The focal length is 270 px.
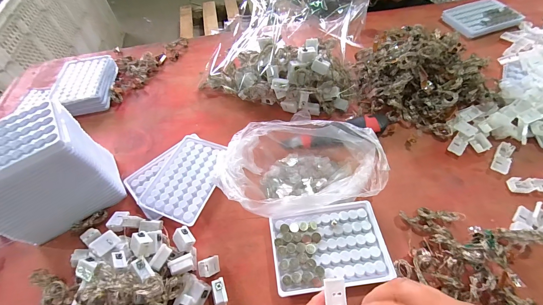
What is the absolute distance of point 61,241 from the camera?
1.199ft

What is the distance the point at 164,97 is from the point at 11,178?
0.910 ft

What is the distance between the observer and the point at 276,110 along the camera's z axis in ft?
1.520

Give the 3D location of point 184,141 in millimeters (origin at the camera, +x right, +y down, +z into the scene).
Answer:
(-140, -18, 426)

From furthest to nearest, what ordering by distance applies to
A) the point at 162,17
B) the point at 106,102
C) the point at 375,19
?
the point at 162,17
the point at 375,19
the point at 106,102

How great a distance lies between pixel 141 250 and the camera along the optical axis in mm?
285

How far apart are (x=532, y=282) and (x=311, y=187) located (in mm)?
265

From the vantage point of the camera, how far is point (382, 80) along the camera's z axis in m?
0.464

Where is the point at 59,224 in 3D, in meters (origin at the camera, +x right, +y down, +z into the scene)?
(-0.285, 0.096, 0.357)

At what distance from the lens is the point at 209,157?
1.343 feet

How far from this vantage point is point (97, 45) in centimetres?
128.6

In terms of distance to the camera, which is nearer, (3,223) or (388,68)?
(3,223)

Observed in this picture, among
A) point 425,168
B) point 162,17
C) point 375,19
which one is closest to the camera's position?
point 425,168

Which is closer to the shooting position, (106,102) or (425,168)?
(425,168)

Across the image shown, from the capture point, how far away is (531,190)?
1.153ft

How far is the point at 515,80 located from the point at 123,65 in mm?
753

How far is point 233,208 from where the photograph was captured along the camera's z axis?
37.1 centimetres

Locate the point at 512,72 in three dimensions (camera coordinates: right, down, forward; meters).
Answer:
(0.432, -0.144, 0.475)

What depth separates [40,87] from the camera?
0.574m

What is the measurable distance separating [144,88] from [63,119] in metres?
0.234

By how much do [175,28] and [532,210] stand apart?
1909mm

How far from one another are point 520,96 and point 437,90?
0.416 ft
